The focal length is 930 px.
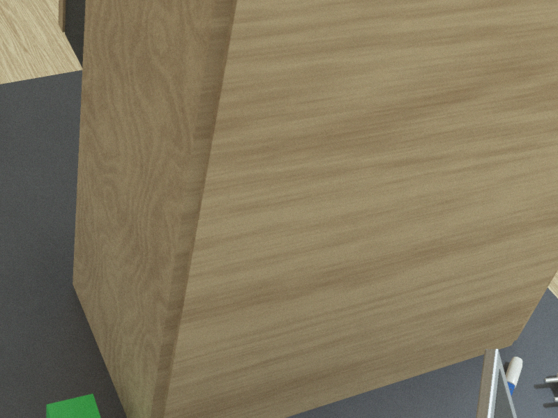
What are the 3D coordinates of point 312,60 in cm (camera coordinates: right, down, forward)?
(1.7, -7.4, 45.9)

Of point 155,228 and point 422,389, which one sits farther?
point 422,389

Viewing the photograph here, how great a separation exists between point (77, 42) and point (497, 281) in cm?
38.0

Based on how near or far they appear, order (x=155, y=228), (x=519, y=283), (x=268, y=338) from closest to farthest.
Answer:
(x=155, y=228) < (x=268, y=338) < (x=519, y=283)

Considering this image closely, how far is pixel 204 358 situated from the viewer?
0.610 m

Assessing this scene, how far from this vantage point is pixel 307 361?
2.218ft

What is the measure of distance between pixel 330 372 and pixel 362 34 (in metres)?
0.322

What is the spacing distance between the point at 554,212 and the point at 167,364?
304 millimetres

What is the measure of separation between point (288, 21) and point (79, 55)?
340mm

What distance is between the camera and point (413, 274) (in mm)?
655

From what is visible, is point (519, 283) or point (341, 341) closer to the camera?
point (341, 341)

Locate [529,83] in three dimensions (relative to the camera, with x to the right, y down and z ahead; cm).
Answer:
(15.0, -7.5, 55.4)

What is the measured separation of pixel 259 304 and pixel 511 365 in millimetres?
301

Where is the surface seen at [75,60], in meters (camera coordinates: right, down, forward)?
(-0.548, -0.401, 2.493)

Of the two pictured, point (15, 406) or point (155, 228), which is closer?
point (155, 228)

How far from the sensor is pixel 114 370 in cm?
70.8

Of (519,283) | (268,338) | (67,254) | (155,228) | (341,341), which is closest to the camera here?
(155,228)

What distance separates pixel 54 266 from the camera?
79.0 cm

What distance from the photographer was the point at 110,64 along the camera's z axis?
569mm

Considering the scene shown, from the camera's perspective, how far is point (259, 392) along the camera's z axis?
26.64 inches

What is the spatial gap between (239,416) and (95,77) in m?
0.271

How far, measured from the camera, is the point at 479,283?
0.710 metres

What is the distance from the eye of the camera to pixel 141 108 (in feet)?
1.745
